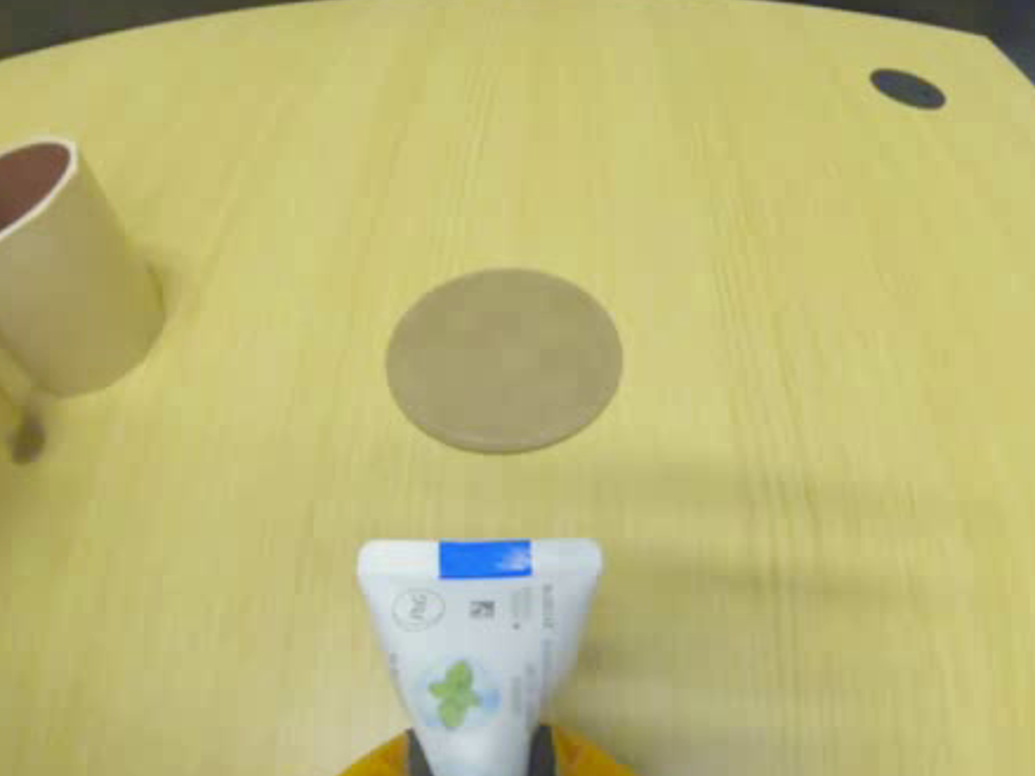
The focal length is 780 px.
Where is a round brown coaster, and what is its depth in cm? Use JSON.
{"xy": [508, 362], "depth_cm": 27.3}
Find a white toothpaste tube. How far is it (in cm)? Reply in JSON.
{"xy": [475, 602], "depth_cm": 13.6}
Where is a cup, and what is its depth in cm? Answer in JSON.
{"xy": [24, 244], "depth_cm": 21.2}
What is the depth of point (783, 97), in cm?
37.4
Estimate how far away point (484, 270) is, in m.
0.303
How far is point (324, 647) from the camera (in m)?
0.225
